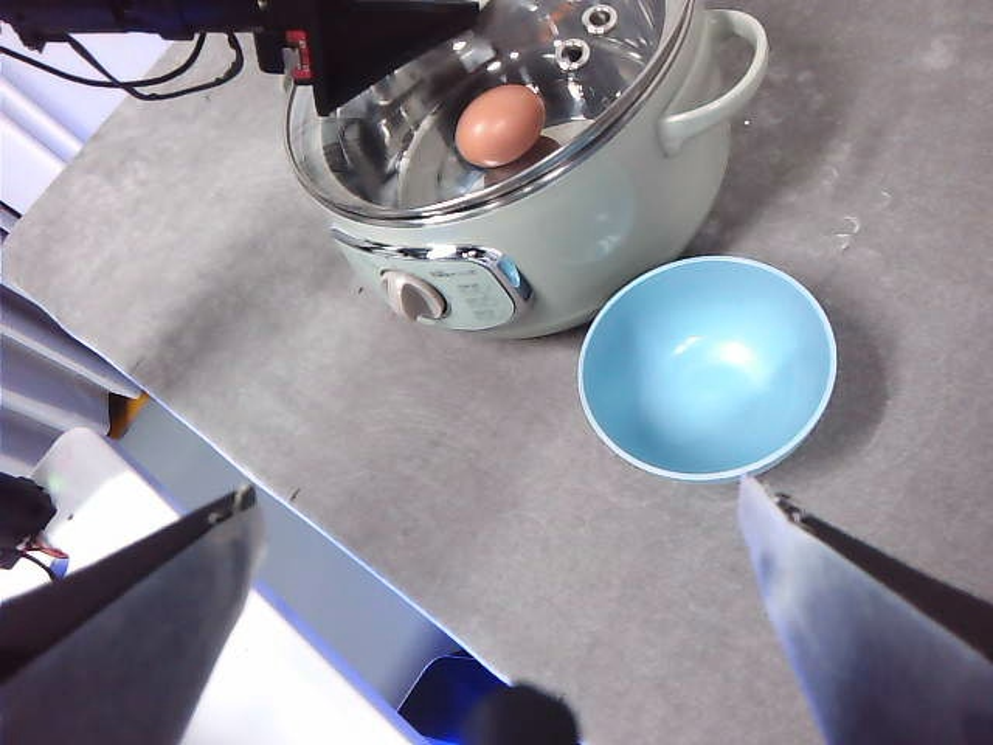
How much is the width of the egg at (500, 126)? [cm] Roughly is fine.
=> approx. 5 centimeters
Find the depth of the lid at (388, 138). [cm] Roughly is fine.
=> approx. 46 centimeters
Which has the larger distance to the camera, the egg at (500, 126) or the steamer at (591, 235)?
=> the egg
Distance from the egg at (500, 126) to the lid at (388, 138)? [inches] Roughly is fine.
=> approx. 3 inches
